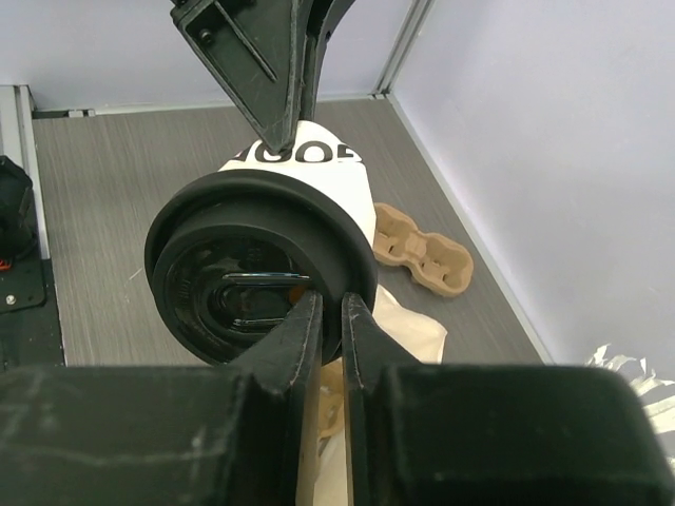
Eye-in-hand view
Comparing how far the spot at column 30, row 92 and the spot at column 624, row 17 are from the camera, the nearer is the spot at column 624, row 17.
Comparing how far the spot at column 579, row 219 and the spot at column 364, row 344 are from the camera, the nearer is the spot at column 364, row 344.
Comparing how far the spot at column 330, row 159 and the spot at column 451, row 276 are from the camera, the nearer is the spot at column 330, row 159.
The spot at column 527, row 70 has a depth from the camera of 68.7 centimeters.
